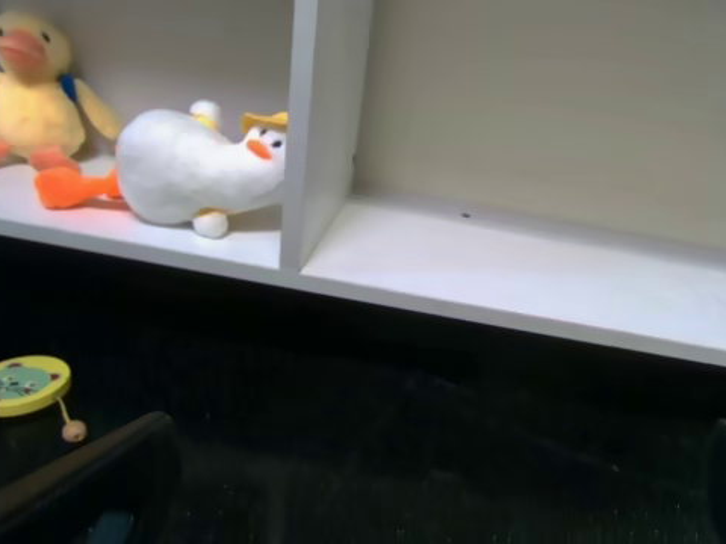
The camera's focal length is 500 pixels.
Along the gripper's pointing axis, does a displacement of 10 cm leave the fingertips short of the plane level with the white goose plush at (x=194, y=179)?
Yes.

Is the rattle beyond a 20 cm straight-line reach from the fingertips of the gripper?
Yes.

Which way, up or down in the image, would the white goose plush at (x=194, y=179) have to slide to end up at the rattle?
Down.

